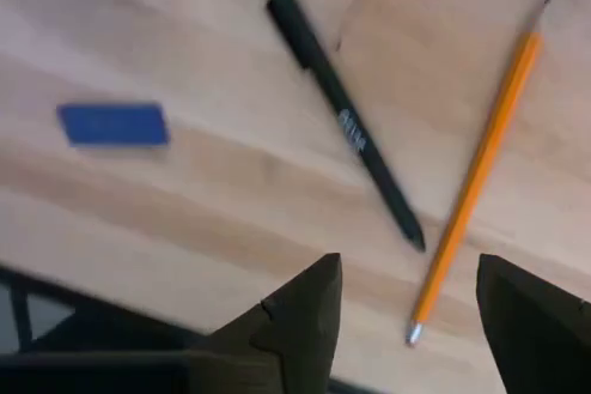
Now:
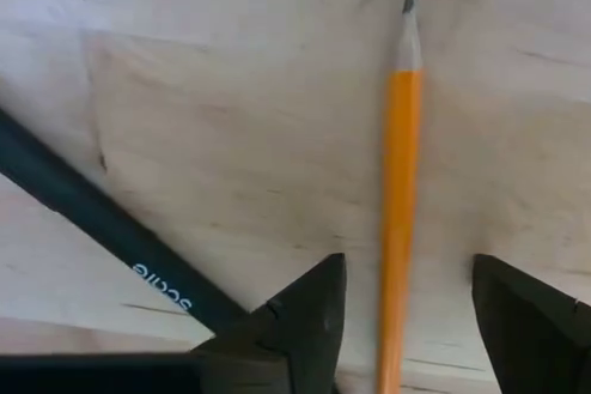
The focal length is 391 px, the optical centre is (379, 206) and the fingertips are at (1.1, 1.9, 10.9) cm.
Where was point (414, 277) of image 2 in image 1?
[496, 163]
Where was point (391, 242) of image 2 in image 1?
[490, 141]
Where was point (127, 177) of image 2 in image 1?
[350, 58]
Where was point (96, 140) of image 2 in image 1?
[340, 33]
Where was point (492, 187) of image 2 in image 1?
[555, 114]
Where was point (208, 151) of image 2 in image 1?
[403, 53]
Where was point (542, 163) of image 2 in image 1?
[588, 104]
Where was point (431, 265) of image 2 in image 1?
[512, 157]
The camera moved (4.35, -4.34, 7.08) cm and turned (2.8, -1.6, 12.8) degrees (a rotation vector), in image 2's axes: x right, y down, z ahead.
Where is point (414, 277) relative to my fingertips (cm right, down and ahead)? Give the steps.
Match in image 1: (496, 163)
Lens distortion: small
With the camera's turn undone = (496, 163) rotated by (-2.8, 1.6, -12.8) degrees = (497, 156)
Shift in y = 156 - 277 = -121 px
Pixels from centre = 156 - 206 = -50 px
Depth = (focal length * move down - pixels from centre * move ahead) / shift = (391 * (-4.34) - (-50) * 7.08) / (-121) = (-1696.94 - (-354)) / (-121) = -1342.94 / (-121) = 11.1 cm
Right of the camera = (x - centre x) * depth / focal length = (414 - 379) * 11.1 / 391 = 1.0 cm
Down from the camera = (y - centre y) * depth / focal length = (277 - 206) * 11.1 / 391 = 2.0 cm
Offset = (right, down, depth) - fingertips = (1.0, 2.0, 11.1) - (1.1, 1.9, 10.9) = (-0.1, 0.1, 0.2) cm
Between the fingers? yes
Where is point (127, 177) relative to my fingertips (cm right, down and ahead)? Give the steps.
Match in image 1: (350, 58)
Lens distortion: small
With the camera's turn undone = (350, 58) rotated by (-2.8, 1.6, -12.8) degrees = (332, 88)
Shift in x = 332 - 127 = 205 px
Pixels from centre = 332 - 379 = -47 px
Depth = (focal length * move right - pixels from centre * move ahead) / shift = (391 * 4.35 - (-47) * 7.08) / 205 = (1700.85 - (-332.76)) / 205 = 2033.61 / 205 = 9.9 cm
Right of the camera = (x - centre x) * depth / focal length = (127 - 379) * 9.9 / 391 = -6.4 cm
Down from the camera = (y - centre y) * depth / focal length = (177 - 206) * 9.9 / 391 = -0.7 cm
Offset = (right, down, depth) - fingertips = (-6.4, -0.7, 9.9) - (1.1, 1.9, 10.9) = (-7.5, -2.6, -1.0) cm
Between the fingers? no
